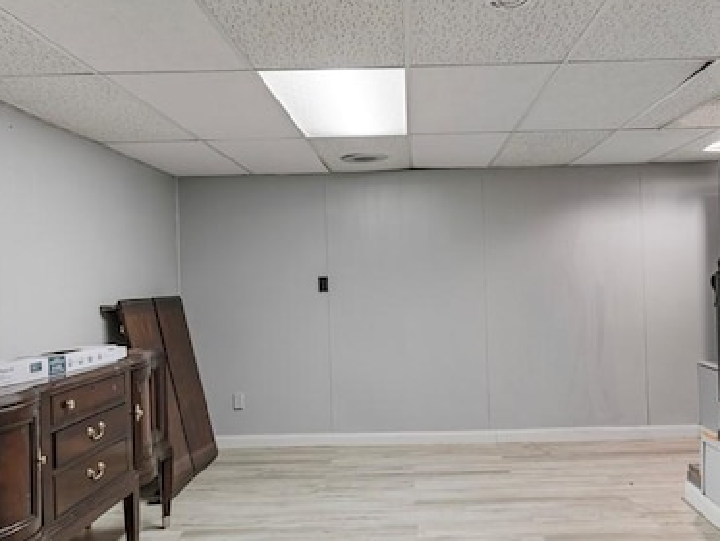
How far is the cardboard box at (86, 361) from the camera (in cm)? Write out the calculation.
Opposite edges: (48, 365), (128, 352)
Physical size ~ 34.4 cm
Size in the image = sqrt((128 - 48)**2 + (365 - 352)**2) = 81 px
Focal length ~ 600 px
Depth = focal length * physical size / size in the image = 600 * 34.4 / 81 = 254.8 cm
